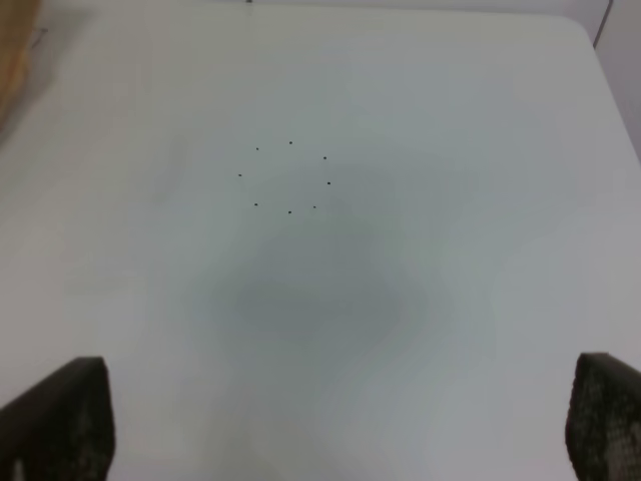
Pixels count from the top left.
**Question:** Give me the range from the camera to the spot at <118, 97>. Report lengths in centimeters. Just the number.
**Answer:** 59.4

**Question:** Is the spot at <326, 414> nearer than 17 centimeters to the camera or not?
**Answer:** no

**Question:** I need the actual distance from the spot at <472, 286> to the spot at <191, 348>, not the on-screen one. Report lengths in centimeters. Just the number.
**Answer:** 20.8

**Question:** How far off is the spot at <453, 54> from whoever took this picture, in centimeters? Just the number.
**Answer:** 64.4

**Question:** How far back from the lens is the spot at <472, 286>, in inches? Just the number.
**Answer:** 17.7

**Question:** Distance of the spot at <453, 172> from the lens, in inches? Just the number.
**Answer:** 20.7

